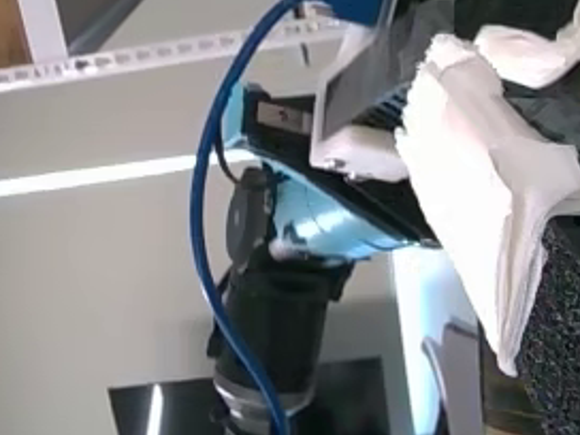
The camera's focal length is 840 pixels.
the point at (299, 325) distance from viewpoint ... 0.5 m
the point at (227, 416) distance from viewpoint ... 0.5 m
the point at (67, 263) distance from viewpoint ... 2.7 m
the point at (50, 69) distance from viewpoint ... 1.1 m
